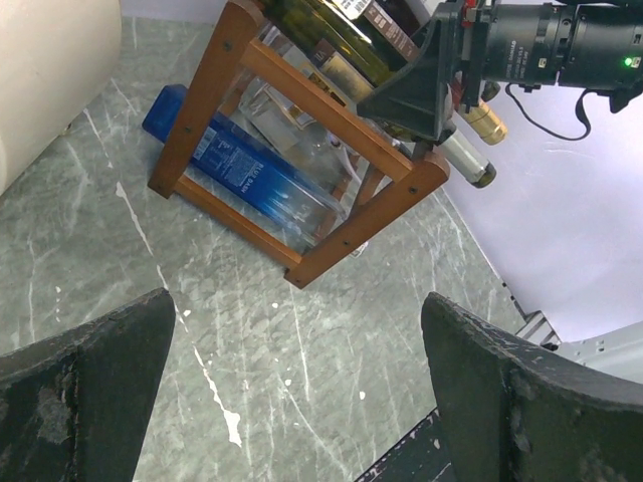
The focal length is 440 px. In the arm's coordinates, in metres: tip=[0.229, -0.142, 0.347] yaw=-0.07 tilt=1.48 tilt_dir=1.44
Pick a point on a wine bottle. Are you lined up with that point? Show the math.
Wine bottle: at (357, 45)
Where the gripper would land if lowered vertically: (112, 432)
Error right in the picture ~ 0.076 m
Error up in the picture ~ 0.269 m
Picture right, in the arm's axes = (cos(yaw), sin(yaw)) = (cos(-0.07), sin(-0.07)) = (0.998, -0.070)
Picture up, in the arm's axes = (-sin(yaw), cos(yaw)) = (0.070, 0.998)
Move = error right * picture right + error up * picture up = 0.076 * (0.998, -0.070) + 0.269 * (0.070, 0.998) = (0.095, 0.263) m
Goal = tip + move = (0.229, -0.142) + (0.095, 0.263) = (0.324, 0.121) m
Length of the move = sqrt(0.095**2 + 0.263**2) = 0.280 m
Lined up (within 0.02 m)? 0.280 >= 0.02, so no
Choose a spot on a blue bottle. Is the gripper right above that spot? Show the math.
Blue bottle: at (233, 158)
Where the gripper would land if lowered vertically: (112, 432)
Error right in the picture ~ 0.049 m
Error up in the picture ~ 0.294 m
Picture right, in the arm's axes = (cos(yaw), sin(yaw)) = (cos(-0.07), sin(-0.07)) = (0.998, -0.070)
Picture up, in the arm's axes = (-sin(yaw), cos(yaw)) = (0.070, 0.998)
Move = error right * picture right + error up * picture up = 0.049 * (0.998, -0.070) + 0.294 * (0.070, 0.998) = (0.069, 0.290) m
Goal = tip + move = (0.229, -0.142) + (0.069, 0.290) = (0.298, 0.148) m
Length of the move = sqrt(0.069**2 + 0.290**2) = 0.298 m
Lined up (within 0.02 m)? 0.298 >= 0.02, so no
